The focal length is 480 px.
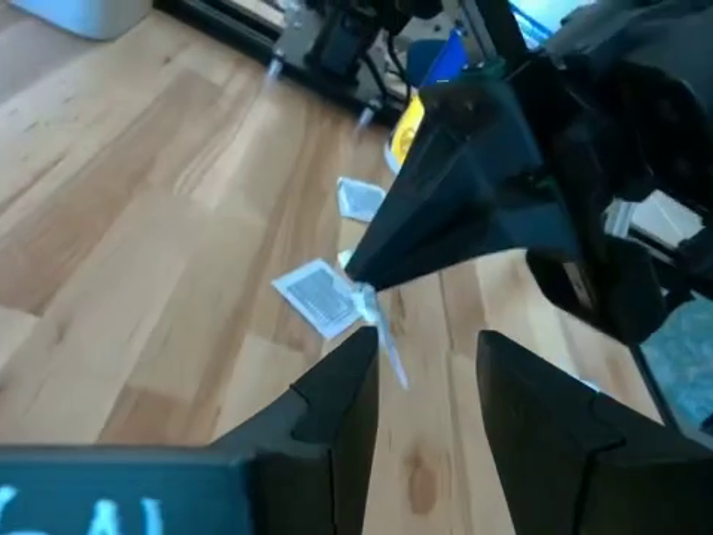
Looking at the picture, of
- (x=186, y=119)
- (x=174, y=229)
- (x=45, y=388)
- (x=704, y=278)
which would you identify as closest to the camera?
(x=45, y=388)

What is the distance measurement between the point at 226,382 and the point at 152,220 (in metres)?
0.115

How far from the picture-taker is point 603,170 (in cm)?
15.9

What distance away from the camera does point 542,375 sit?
0.078 metres

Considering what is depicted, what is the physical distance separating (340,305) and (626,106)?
0.209 meters

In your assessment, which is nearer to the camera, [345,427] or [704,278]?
[345,427]

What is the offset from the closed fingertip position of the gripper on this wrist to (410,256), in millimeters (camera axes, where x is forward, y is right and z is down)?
(62, 1, -24)

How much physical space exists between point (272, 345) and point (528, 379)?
0.210 meters

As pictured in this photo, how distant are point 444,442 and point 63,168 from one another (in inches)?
10.79

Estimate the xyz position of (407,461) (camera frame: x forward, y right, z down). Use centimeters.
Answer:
(25.8, 2.8, 10.5)

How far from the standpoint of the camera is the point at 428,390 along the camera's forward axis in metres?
0.300

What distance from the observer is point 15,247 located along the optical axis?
244mm

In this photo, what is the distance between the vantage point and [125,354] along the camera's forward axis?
23.0cm

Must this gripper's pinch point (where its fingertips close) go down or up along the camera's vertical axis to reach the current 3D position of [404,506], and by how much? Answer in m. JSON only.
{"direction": "down", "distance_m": 0.100}

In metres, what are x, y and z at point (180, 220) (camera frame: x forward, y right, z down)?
(0.305, -0.108, -0.029)

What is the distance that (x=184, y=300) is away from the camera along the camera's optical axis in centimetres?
26.6

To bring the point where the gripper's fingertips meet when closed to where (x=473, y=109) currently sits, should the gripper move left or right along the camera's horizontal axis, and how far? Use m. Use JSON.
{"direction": "right", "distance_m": 0.020}

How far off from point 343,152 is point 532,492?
420 mm

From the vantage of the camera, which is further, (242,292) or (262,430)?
(242,292)

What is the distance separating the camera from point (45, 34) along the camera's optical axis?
1.224ft

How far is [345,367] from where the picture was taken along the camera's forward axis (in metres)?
0.083

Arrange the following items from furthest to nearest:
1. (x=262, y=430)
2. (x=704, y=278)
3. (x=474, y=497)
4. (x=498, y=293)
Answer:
1. (x=704, y=278)
2. (x=498, y=293)
3. (x=474, y=497)
4. (x=262, y=430)

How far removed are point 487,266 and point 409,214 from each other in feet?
0.983

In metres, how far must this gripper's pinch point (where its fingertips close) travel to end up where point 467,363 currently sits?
0.241

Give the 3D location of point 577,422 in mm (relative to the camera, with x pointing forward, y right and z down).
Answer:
(63, 30, 21)

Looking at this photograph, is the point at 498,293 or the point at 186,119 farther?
the point at 498,293

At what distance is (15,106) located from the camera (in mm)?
310
